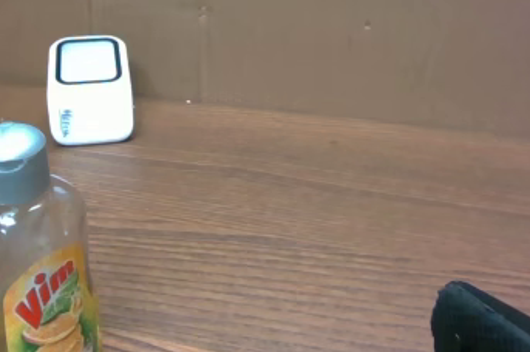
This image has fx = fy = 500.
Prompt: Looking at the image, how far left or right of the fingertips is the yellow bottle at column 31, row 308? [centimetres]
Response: 7.4 left

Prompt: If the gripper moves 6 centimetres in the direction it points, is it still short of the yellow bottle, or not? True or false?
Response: true

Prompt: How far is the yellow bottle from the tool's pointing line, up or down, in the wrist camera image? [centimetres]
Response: 10.1 down

